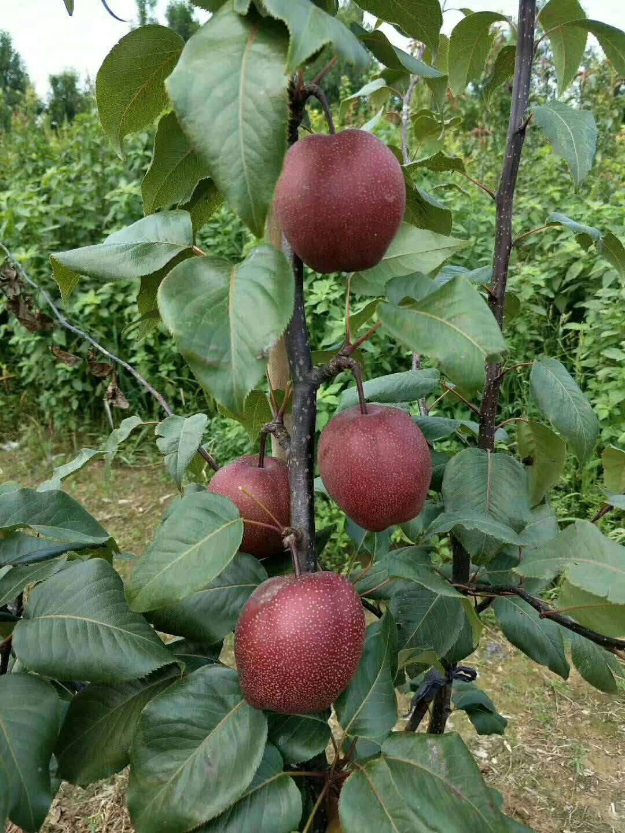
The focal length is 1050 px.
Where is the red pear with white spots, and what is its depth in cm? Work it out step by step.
Pixel: (299, 641)
Endpoints: (263, 708), (336, 573)
Size in pixels = √((336 − 263)² + (708 − 573)²) = 153 px
Real size ≈ 8.9 cm
Depth = focal length × real size ÷ size in pixels = 1050 × 8.9 ÷ 153 = 61.1 cm
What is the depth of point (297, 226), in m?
0.584
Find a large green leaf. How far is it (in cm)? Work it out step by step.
Pixel: (235, 98)
Endpoints: (225, 3), (257, 235)
Size in pixels = √((257 − 225)² + (235 − 3)²) = 234 px
Real size ≈ 11.5 cm
Depth = focal length × real size ÷ size in pixels = 1050 × 11.5 ÷ 234 = 51.6 cm
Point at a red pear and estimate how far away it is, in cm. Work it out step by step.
Pixel: (340, 200)
Endpoints: (337, 270), (345, 130)
Size in pixels = √((345 − 337)² + (270 − 130)²) = 140 px
Real size ≈ 7.8 cm
Depth = focal length × real size ÷ size in pixels = 1050 × 7.8 ÷ 140 = 58.5 cm
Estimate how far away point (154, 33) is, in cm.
62.7
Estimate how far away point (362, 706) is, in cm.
71.4
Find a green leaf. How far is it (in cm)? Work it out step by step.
Pixel: (228, 317)
Endpoints: (215, 397), (255, 247)
Size in pixels = √((255 − 215)² + (397 − 247)²) = 155 px
Real size ≈ 8.1 cm
Depth = focal length × real size ÷ size in pixels = 1050 × 8.1 ÷ 155 = 54.9 cm
